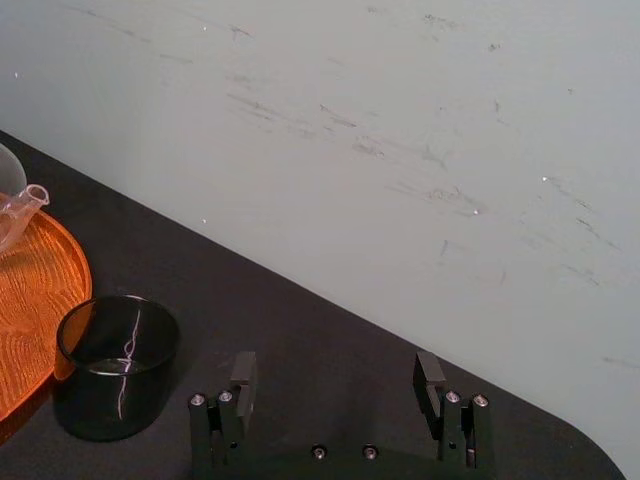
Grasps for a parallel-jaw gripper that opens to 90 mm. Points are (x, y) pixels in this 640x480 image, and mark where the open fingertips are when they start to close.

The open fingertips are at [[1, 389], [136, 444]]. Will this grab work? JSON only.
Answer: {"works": false, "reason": "slips"}

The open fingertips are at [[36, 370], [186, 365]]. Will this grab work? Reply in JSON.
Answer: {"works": true}

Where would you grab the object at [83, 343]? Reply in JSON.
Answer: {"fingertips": [[32, 362], [190, 366]]}

